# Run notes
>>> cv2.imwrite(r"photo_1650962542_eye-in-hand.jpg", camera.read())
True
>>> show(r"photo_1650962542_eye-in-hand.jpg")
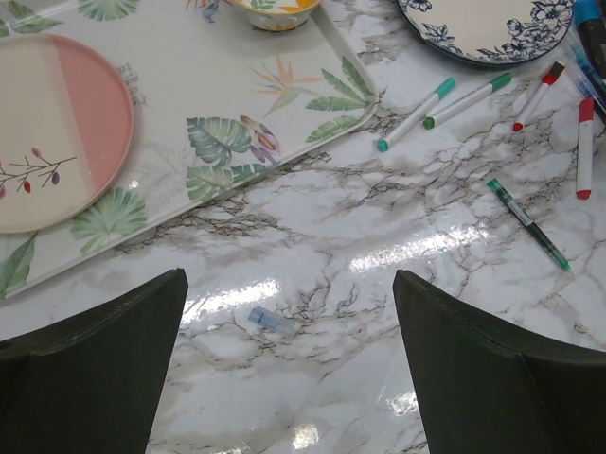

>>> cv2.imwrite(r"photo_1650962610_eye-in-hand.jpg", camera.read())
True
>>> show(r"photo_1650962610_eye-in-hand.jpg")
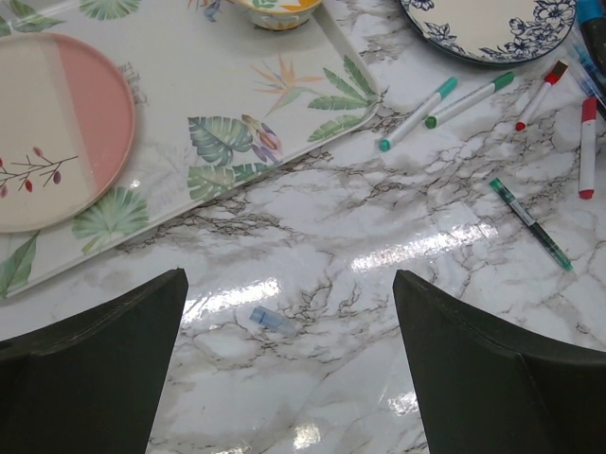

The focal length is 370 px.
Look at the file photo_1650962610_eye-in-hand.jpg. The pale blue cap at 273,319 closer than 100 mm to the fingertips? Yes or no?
no
